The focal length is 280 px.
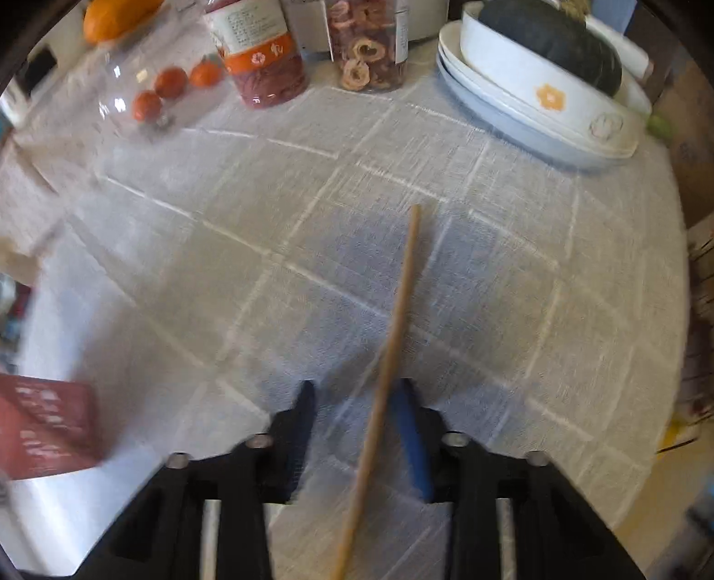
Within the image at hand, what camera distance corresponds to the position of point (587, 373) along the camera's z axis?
11.0 centimetres

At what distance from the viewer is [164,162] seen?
183 millimetres

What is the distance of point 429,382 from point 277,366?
0.235 ft

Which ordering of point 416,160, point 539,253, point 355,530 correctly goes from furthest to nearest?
1. point 416,160
2. point 539,253
3. point 355,530

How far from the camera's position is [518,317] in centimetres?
12.3

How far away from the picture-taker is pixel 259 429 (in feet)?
0.391

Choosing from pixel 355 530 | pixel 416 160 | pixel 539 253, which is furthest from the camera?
pixel 416 160

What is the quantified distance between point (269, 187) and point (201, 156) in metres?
0.080

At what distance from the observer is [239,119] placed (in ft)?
0.605

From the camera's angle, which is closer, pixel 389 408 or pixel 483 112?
pixel 389 408

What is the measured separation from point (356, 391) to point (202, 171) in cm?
18.2

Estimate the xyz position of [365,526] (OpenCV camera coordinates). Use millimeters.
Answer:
(4, 114, 101)

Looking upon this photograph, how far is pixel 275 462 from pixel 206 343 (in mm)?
90

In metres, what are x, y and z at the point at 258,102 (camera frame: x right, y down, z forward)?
(-0.078, -0.152, 0.179)

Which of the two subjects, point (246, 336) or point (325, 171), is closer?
point (246, 336)

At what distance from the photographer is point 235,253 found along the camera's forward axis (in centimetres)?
14.7

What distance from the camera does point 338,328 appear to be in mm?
130

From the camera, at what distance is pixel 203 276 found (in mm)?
145

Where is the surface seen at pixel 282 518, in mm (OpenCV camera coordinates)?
(-38, 115, 104)

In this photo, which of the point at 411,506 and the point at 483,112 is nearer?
the point at 411,506

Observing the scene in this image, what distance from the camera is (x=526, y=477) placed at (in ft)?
0.181

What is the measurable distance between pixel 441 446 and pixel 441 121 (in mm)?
189

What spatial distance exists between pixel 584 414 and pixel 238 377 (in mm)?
186
